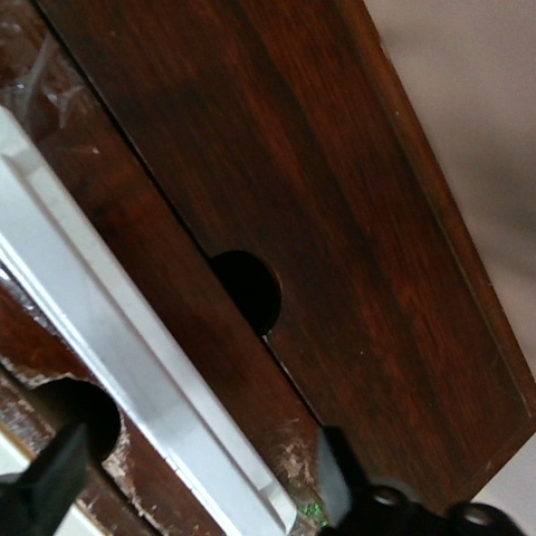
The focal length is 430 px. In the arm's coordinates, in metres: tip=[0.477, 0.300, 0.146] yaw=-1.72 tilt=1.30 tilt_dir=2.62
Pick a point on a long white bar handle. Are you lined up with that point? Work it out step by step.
Long white bar handle: at (80, 302)
Going straight down, the gripper lands at: (480, 180)
Offset right in the picture ≈ -0.049 m
Offset up in the picture ≈ 0.037 m (as if seen from straight overhead; perspective puts the point's pixel below the landing spot)
Picture right, in the arm's axes = (cos(yaw), sin(yaw)) = (cos(-1.72), sin(-1.72)) = (-0.149, -0.989)
Picture up, in the arm's axes = (-sin(yaw), cos(yaw)) = (0.989, -0.149)
Move = offset right × picture right + offset up × picture up = -0.049 × (-0.149, -0.989) + 0.037 × (0.989, -0.149) = (0.044, 0.043) m
New position = tip + move = (0.477, 0.300) + (0.044, 0.043) = (0.521, 0.343) m
Length of the move = √(0.044² + 0.043²) = 0.062 m
Lined up (within 0.02 m)? 0.062 ≥ 0.02, so no
